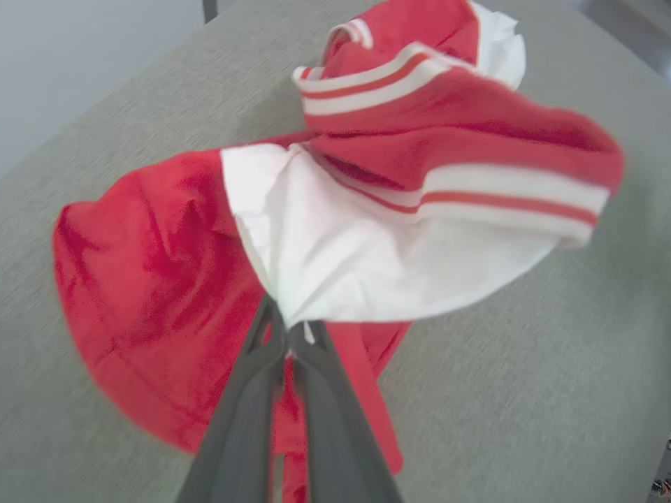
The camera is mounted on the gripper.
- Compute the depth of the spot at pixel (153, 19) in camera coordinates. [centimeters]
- 34.6 cm, roughly.
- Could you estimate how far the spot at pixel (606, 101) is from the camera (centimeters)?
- Looks like 39.0 cm.
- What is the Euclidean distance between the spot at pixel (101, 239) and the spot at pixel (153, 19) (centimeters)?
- They're about 31.3 cm apart.
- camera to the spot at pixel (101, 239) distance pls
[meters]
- Looks like 0.176 m.
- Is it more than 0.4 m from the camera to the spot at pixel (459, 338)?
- no
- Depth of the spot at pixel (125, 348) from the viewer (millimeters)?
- The spot at pixel (125, 348) sits about 170 mm away.
